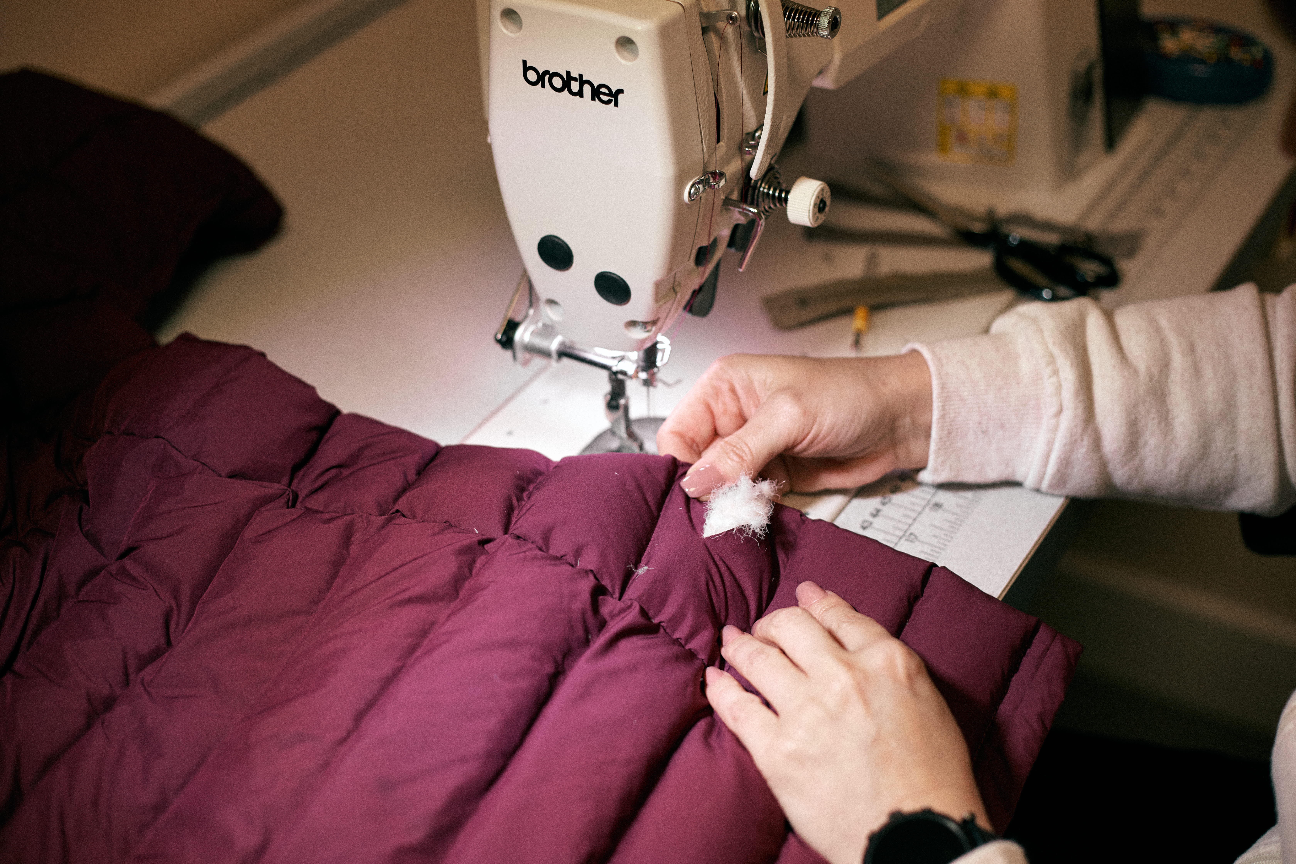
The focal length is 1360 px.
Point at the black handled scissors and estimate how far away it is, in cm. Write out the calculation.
Position in the image: (1014, 249)
Edge pixels: (868, 169), (1115, 285)
Apparent size = √((1115 − 868)² + (285 − 169)²) = 273 px
Real size ≈ 17.1 cm
Depth = focal length × real size ÷ apparent size = 1360 × 17.1 ÷ 273 = 85.2 cm
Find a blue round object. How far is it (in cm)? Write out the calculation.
Position in the image: (1204, 62)
Edge pixels: (1145, 51), (1273, 75)
Apparent size = √((1273 − 1145)² + (75 − 51)²) = 130 px
Real size ≈ 9.8 cm
Depth = focal length × real size ÷ apparent size = 1360 × 9.8 ÷ 130 = 102.5 cm
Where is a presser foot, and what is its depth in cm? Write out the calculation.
Position in the image: (623, 425)
Edge pixels: (609, 372), (631, 452)
Apparent size = √((631 − 609)² + (452 − 372)²) = 83 px
Real size ≈ 4.4 cm
Depth = focal length × real size ÷ apparent size = 1360 × 4.4 ÷ 83 = 72.1 cm
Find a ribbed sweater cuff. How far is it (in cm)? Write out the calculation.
Position in the image: (990, 409)
Edge pixels: (989, 482), (990, 334)
Apparent size = √((990 − 989)² + (482 − 334)²) = 148 px
Real size ≈ 7.6 cm
Depth = focal length × real size ÷ apparent size = 1360 × 7.6 ÷ 148 = 69.8 cm
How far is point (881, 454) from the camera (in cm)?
71.3
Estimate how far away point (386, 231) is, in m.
0.903
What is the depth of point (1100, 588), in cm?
90.0
